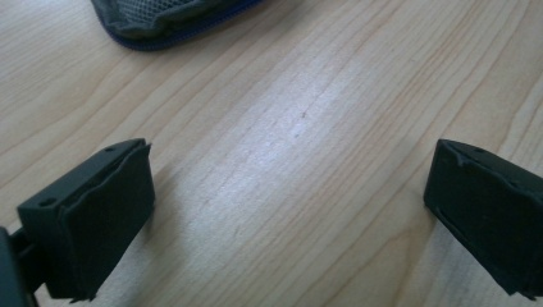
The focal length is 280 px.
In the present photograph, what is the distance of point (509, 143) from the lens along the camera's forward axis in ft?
0.348

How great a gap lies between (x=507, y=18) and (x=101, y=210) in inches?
7.21

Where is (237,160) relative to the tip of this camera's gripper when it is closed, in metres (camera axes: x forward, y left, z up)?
(-0.010, 0.022, -0.001)

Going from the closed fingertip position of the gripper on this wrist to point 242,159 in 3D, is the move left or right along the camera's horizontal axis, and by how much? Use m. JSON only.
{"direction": "left", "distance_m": 0.020}

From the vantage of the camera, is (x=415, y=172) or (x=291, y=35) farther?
(x=291, y=35)

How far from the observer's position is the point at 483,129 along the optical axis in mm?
108

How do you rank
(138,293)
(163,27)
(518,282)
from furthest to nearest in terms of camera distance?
1. (163,27)
2. (138,293)
3. (518,282)

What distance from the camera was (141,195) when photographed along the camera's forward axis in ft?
0.257

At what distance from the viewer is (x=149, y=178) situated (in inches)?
3.25

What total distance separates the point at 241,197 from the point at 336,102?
0.175 feet

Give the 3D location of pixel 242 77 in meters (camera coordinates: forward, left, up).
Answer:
(0.116, 0.012, 0.032)

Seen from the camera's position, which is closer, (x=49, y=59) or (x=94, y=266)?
(x=94, y=266)

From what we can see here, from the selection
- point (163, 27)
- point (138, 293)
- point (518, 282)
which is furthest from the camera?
point (163, 27)

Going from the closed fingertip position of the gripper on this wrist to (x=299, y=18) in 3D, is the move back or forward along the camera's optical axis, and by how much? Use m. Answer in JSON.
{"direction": "forward", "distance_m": 0.018}

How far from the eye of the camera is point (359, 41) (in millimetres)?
125

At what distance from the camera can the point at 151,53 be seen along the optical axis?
121mm

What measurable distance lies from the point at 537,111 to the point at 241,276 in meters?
0.132

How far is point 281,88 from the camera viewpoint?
11.4 centimetres

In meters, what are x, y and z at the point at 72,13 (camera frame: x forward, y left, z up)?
(0.129, 0.093, 0.066)

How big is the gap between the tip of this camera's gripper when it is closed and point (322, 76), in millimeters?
37

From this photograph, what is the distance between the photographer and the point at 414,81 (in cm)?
11.7

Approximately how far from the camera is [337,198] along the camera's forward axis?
3.80 inches

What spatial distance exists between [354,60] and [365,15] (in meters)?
0.028

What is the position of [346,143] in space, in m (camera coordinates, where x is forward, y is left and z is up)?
(0.105, -0.028, 0.004)

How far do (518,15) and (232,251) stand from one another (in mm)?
169

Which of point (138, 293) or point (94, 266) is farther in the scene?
point (138, 293)

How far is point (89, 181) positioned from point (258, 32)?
9.5 centimetres
